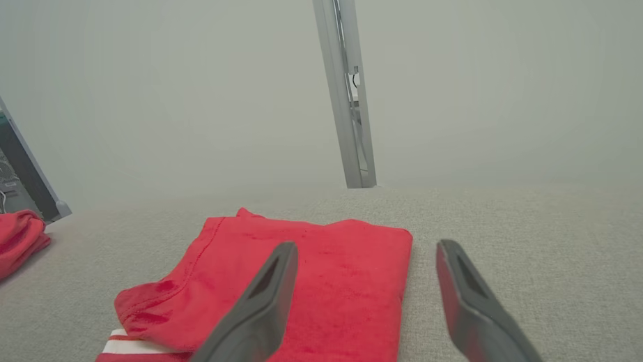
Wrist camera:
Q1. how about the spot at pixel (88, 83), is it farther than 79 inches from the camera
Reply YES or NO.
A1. NO

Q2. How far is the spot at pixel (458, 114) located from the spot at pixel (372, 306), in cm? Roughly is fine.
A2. 56

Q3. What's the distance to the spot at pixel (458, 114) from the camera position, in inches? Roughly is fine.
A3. 27

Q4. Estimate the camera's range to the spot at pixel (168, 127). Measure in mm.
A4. 925

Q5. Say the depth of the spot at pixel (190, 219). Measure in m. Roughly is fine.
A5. 0.50

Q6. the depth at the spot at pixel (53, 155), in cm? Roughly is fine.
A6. 111

